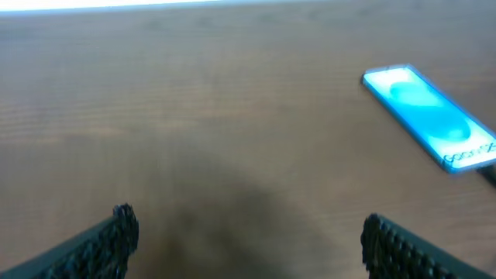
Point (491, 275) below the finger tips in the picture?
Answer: Yes
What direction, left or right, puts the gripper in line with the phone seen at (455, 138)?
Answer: Right
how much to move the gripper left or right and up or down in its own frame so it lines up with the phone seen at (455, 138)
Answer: 20.8 centimetres right; 3.8 centimetres down
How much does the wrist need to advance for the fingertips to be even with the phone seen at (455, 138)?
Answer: 15.7 centimetres
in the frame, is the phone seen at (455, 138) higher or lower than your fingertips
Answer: Higher
